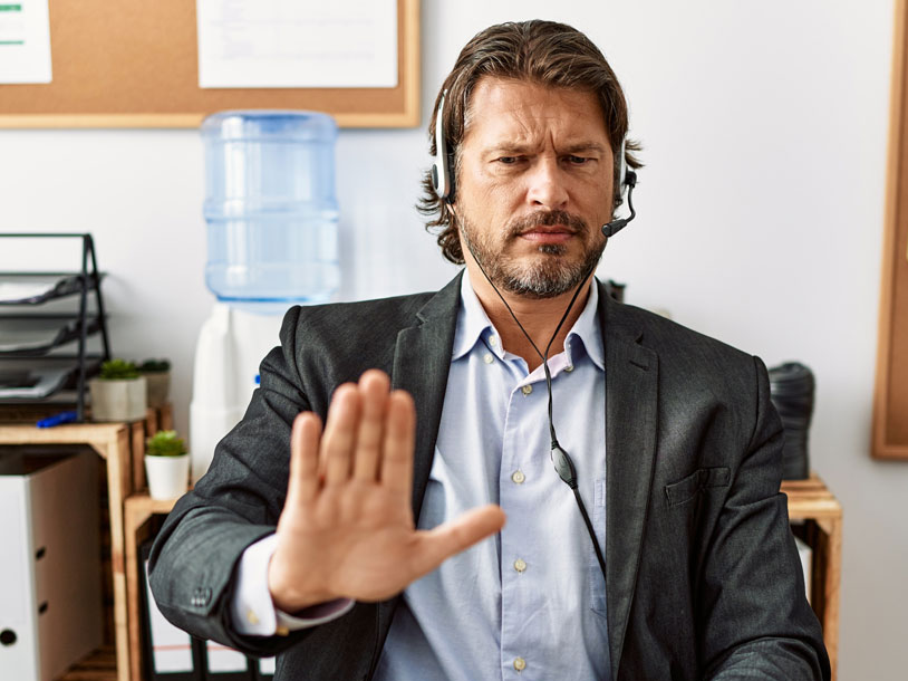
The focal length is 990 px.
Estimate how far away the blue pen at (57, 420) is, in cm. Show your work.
Opposite edges: (36, 424), (77, 415)
Physical size parallel to the image plane ≈ 8.1 cm
Size in pixels = √((77 - 36)² + (424 - 415)²) = 42 px
Distance = focal length · physical size / size in pixels = 990 · 8.1 / 42 = 190.9 cm
